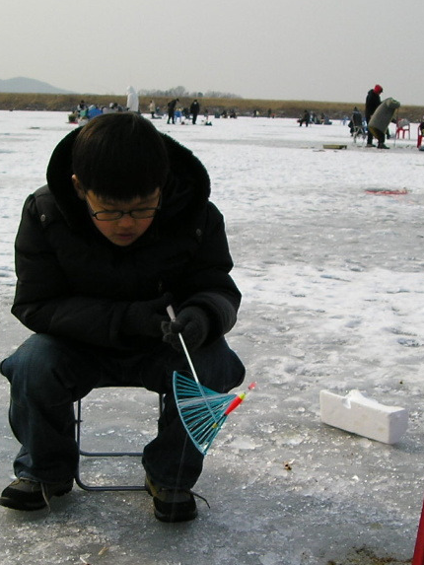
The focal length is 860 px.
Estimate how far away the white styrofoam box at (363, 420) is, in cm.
300.4
